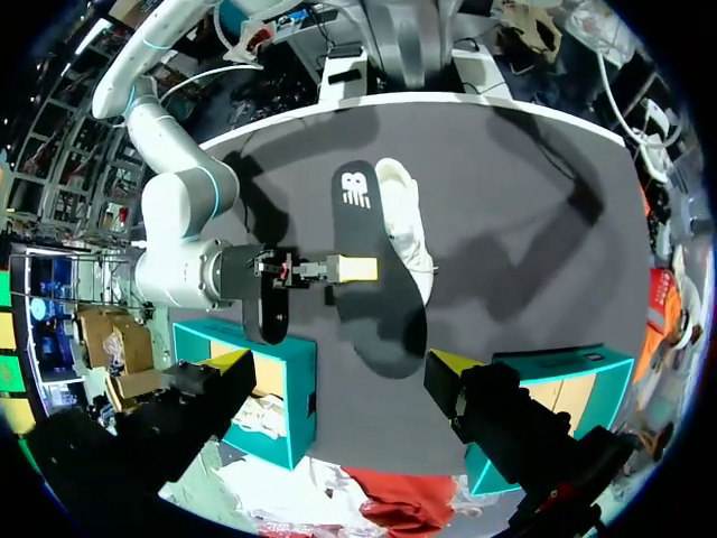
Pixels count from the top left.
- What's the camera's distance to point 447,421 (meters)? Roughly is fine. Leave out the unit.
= 0.42
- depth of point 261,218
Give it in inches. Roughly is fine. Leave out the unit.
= 23
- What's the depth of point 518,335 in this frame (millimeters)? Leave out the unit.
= 398
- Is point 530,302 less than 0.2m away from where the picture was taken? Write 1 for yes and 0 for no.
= 0
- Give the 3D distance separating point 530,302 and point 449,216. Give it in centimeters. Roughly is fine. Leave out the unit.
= 26
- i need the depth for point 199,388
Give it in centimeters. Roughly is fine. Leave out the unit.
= 6
